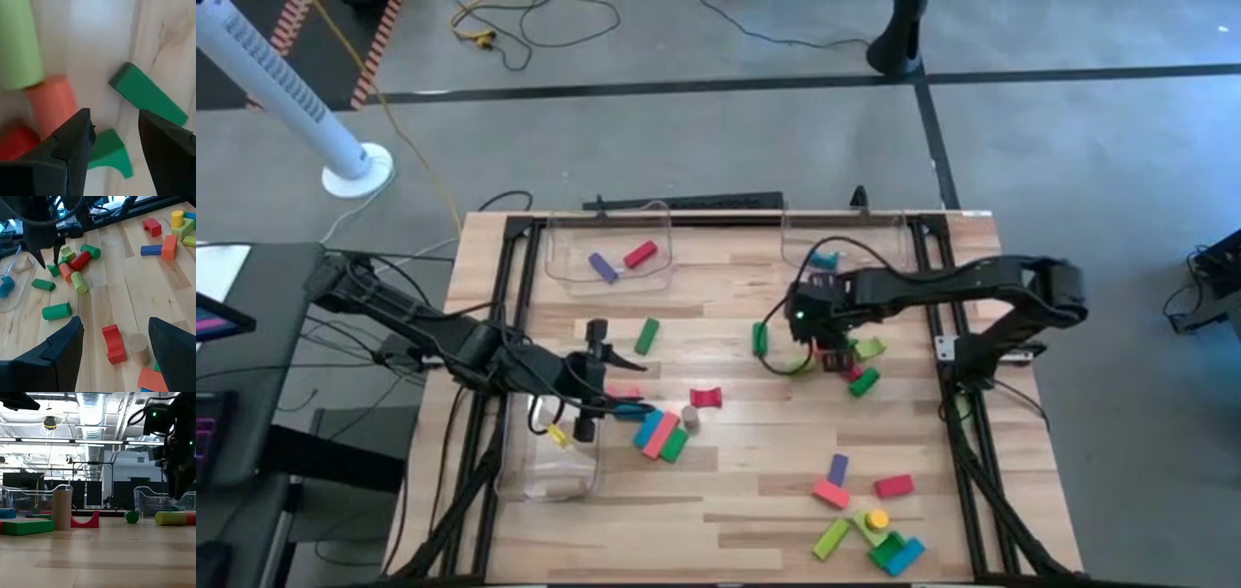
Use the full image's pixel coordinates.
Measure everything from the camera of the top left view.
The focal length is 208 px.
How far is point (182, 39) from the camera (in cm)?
17.6
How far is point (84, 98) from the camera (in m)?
0.167
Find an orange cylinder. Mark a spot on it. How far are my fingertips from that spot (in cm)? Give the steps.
Where the fingertips would meet: pixel (117, 116), depth ≈ 10.9 cm
Orange cylinder: pixel (50, 109), depth ≈ 13.4 cm
Forward = object depth - fingertip depth = 13.4 - 10.9 = 2.5 cm
Right of the fingertips ≈ -4.0 cm
Down from the fingertips ≈ -0.1 cm
Straight-line distance = √(forward² + right² + down²) = √(2.5² + (-4.0)² + (-0.1)²) = 4.7 cm
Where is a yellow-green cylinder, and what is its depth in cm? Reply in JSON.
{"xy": [10, 35], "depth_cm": 11.7}
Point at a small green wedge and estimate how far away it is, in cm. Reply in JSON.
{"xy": [146, 93], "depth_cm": 16.3}
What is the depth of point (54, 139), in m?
0.071
